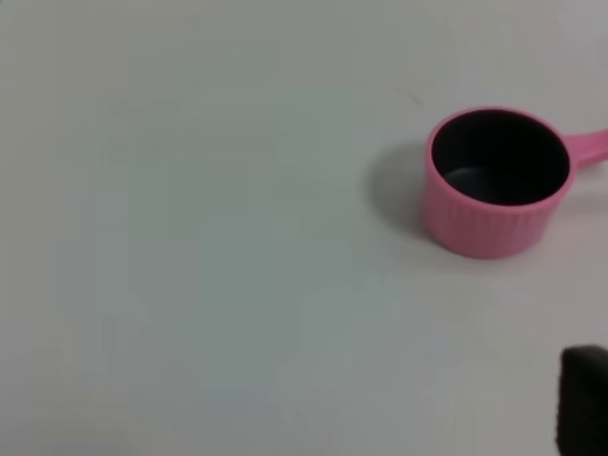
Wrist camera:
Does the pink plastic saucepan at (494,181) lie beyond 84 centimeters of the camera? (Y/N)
N.
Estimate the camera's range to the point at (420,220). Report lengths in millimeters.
Roughly 477 millimeters.
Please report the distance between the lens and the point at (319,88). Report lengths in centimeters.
Roughly 56.6 centimeters.
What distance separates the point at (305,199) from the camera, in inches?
Roughly 19.2 inches.
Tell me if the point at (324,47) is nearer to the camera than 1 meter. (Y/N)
Y.
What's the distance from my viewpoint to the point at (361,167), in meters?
Roughly 0.509 meters.
